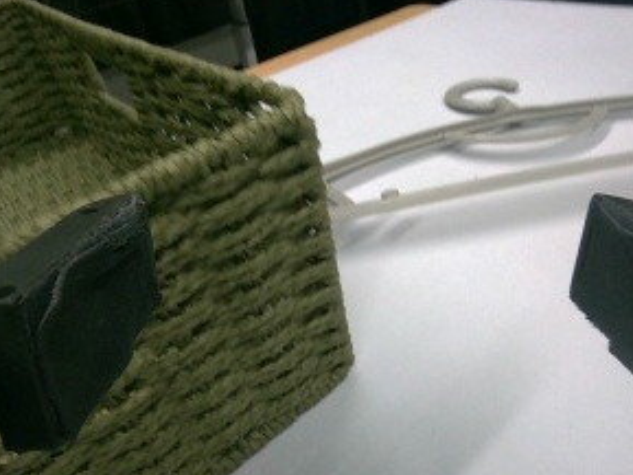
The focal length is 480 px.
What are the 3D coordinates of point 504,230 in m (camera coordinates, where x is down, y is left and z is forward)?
(-0.004, -0.103, 0.257)

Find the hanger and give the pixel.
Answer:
(524,123)

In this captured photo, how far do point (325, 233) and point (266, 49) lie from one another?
7.896 ft

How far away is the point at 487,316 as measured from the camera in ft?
0.69

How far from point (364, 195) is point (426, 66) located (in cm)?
23.8

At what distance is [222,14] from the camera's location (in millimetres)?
1838

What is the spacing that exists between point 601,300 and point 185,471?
0.13 m

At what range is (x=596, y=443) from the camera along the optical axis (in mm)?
161

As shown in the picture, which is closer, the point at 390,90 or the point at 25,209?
the point at 25,209

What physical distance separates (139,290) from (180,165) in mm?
38

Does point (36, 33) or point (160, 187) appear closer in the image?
point (160, 187)

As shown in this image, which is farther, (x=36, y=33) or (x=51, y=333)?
(x=36, y=33)

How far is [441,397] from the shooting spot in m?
0.18

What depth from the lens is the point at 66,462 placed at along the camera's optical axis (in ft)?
0.42

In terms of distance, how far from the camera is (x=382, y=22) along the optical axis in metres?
0.67

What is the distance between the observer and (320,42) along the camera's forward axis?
2.056 ft

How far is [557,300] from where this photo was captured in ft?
0.70

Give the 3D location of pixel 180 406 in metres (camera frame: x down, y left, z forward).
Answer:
(0.051, 0.041, 0.146)
